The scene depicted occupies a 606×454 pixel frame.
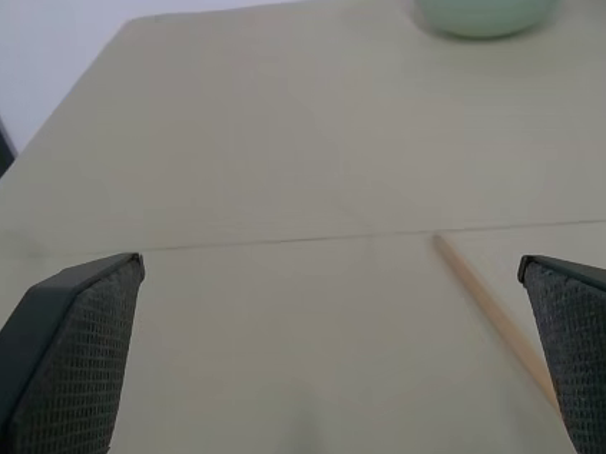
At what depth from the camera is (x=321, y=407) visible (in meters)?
0.215

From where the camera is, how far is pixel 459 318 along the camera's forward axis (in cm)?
24.3

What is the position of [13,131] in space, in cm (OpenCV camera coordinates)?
(-48.6, -16.2, 92.5)

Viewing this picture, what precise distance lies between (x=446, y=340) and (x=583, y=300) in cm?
15.5

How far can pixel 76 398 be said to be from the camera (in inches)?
2.76

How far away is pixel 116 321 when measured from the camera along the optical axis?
0.289ft

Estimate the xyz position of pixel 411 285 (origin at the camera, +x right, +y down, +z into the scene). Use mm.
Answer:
(50, 27, 263)

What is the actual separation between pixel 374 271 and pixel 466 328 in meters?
0.054

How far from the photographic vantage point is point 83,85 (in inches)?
20.41

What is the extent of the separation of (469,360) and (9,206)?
30.7cm

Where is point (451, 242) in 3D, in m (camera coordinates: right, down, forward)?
(0.074, 0.008, 0.285)

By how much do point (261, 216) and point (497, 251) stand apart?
128mm

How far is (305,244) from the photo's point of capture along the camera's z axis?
0.298 meters

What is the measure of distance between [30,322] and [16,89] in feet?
3.085

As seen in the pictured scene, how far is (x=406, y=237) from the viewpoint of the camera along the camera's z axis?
29.4 centimetres

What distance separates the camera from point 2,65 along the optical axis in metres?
0.852

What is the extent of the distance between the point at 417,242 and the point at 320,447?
124 mm

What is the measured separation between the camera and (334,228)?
306mm
